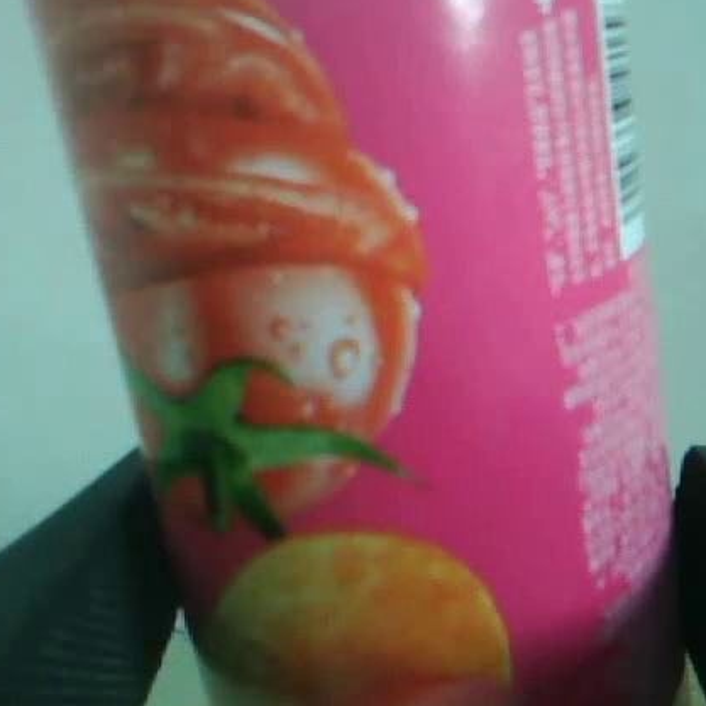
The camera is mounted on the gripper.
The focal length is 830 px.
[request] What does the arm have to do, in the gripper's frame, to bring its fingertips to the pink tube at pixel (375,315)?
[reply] 0.2 in left / 1.7 in up / 1.3 in back
